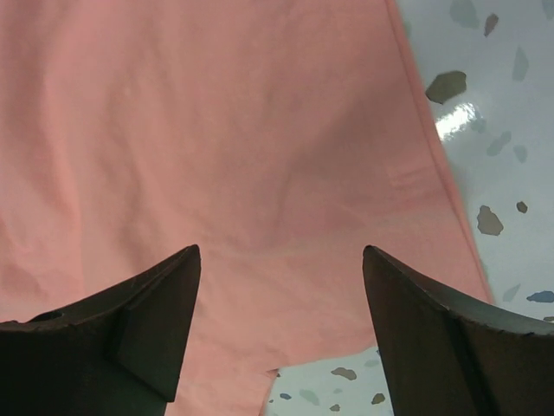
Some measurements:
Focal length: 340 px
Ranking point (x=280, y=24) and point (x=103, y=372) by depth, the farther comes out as point (x=280, y=24).
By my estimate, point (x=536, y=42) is 0.15m from the camera.
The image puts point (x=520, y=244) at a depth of 0.19m.
